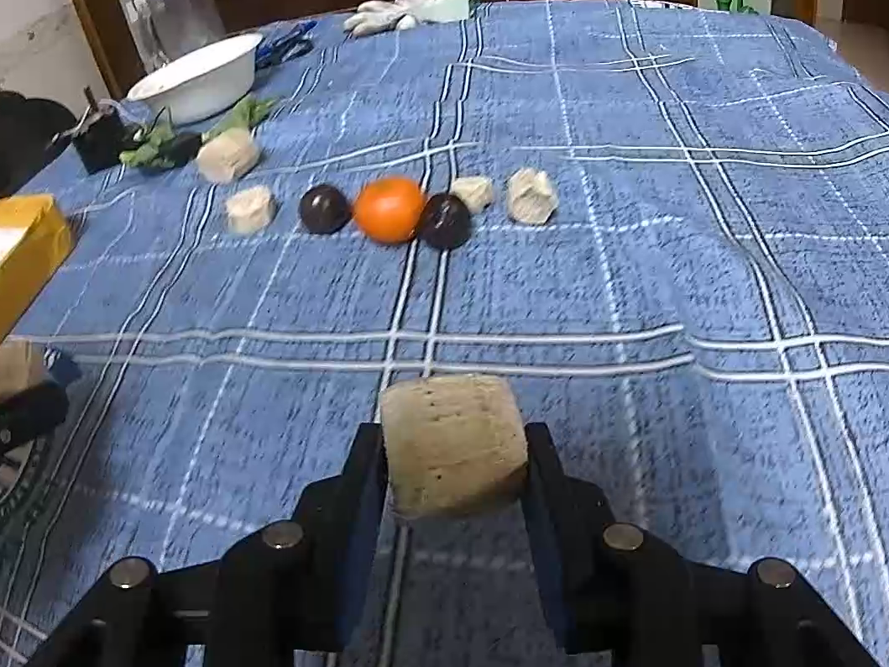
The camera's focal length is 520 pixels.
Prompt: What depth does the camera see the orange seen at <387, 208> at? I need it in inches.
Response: 9.4 in

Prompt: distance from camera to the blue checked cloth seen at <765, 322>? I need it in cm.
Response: 17.7 cm

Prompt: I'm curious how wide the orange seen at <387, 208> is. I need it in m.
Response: 0.033 m

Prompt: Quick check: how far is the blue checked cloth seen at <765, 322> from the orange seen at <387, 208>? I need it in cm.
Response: 17.3 cm

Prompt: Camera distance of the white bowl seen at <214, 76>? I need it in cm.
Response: 40.9 cm

